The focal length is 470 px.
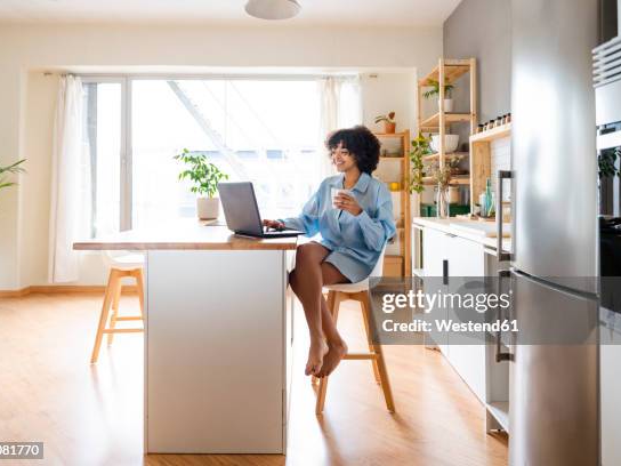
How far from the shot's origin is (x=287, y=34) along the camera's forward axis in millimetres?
4779

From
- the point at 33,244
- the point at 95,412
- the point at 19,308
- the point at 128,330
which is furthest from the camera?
the point at 33,244

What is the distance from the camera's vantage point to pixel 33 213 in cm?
507

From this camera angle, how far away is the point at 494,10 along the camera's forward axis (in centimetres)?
347

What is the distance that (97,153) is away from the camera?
203 inches

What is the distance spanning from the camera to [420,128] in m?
4.48

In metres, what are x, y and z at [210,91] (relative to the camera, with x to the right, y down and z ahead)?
(-1.10, -1.56, 5.22)

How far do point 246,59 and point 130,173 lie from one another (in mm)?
1769

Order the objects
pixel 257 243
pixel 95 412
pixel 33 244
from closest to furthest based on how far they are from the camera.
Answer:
pixel 257 243, pixel 95 412, pixel 33 244

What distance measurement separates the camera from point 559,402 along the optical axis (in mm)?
1287

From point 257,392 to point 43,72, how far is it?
4.78 metres

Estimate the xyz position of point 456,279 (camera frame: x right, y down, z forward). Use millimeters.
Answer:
(743, 236, 2423)

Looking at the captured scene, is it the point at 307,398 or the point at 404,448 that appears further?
the point at 307,398

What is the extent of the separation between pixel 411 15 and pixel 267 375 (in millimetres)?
3927

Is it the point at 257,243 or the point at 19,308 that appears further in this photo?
the point at 19,308

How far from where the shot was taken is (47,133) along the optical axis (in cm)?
507

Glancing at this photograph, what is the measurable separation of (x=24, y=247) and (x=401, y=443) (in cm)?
467

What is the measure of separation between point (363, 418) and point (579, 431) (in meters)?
1.06

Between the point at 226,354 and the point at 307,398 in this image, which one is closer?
the point at 226,354

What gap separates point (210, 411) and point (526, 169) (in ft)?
4.56

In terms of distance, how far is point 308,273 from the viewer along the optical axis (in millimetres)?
2082

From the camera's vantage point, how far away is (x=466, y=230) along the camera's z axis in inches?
88.6

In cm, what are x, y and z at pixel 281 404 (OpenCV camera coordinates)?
(-11, 65, 179)
